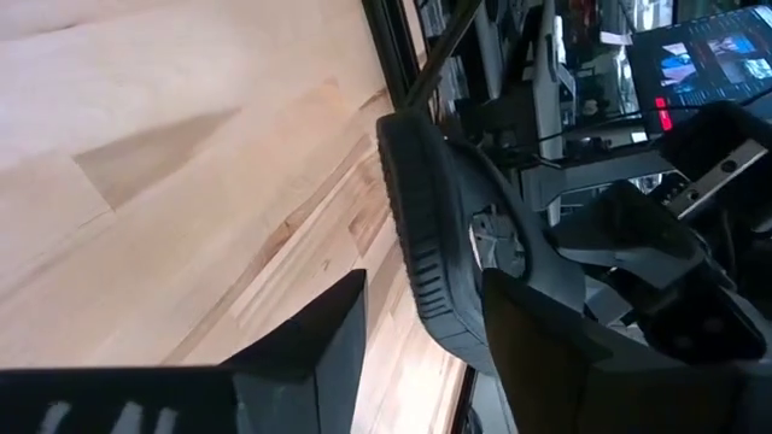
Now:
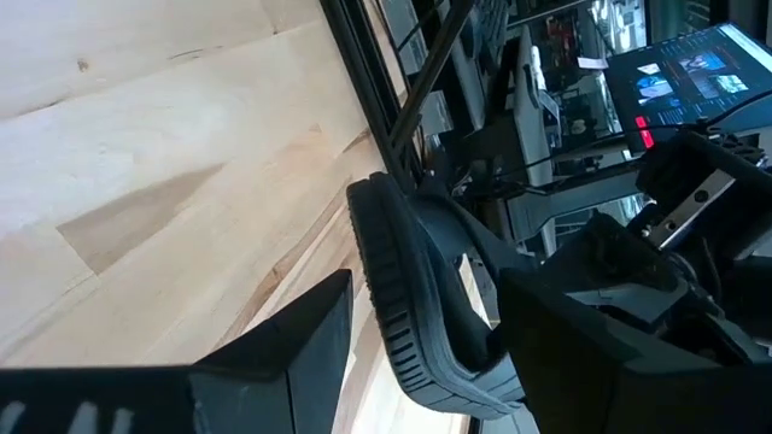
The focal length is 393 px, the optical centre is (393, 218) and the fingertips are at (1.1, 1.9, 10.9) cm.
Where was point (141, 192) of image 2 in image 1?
[157, 129]
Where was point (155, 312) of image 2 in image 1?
[168, 254]
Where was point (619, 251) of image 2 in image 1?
[636, 218]
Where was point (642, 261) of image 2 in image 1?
[659, 227]
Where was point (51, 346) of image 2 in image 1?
[67, 277]
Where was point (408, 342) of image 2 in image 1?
[435, 276]
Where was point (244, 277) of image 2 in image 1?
[256, 227]
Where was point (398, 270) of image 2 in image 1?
[431, 206]
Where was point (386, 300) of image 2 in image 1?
[416, 237]
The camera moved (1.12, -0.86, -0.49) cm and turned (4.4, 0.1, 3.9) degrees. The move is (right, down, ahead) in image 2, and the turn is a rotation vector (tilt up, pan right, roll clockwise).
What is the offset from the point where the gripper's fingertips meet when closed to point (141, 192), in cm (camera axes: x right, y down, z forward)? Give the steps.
In image 1: (157, 129)
Lens distortion: small
Corrected for the turn = (157, 129) rotated by (-4.4, -0.1, -3.9) degrees = (155, 176)
Parallax in y = 176 - 192 = -16 px
Pixels from centre = 176 - 218 = -42 px
Depth = (focal length * move down - pixels from centre * move ahead) / parallax = (393 * (-0.86) - (-42) * (-0.49)) / (-16) = (-337.98 - 20.58) / (-16) = -358.56 / (-16) = 22.4 cm
Right of the camera = (x - centre x) * depth / focal length = (141 - 393) * 22.4 / 393 = -14.4 cm
Down from the camera = (y - centre y) * depth / focal length = (192 - 218) * 22.4 / 393 = -1.5 cm
From the fingertips = (right, down, depth) - fingertips = (-14.4, -1.5, 22.4) - (1.1, 1.9, 10.9) = (-15.5, -3.4, 11.5) cm
Between the fingers? no
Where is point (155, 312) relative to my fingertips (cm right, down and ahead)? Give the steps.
In image 1: (168, 254)
Lens distortion: small
Corrected for the turn = (168, 254) rotated by (-4.4, -0.1, -3.9) degrees = (169, 300)
Parallax in x = 169 - 155 = 14 px
Pixels from centre = 169 - 393 = -224 px
Depth = (focal length * move right - pixels from centre * move ahead) / parallax = (393 * 1.12 - (-224) * (-0.49)) / 14 = (440.16 - 109.76) / 14 = 330.4 / 14 = 23.6 cm
Right of the camera ≈ -14.5 cm
Down from the camera ≈ 5.8 cm
From the fingertips = (right, down, depth) - fingertips = (-14.5, 5.8, 23.6) - (1.1, 1.9, 10.9) = (-15.6, 3.9, 12.7) cm
Between the fingers? no
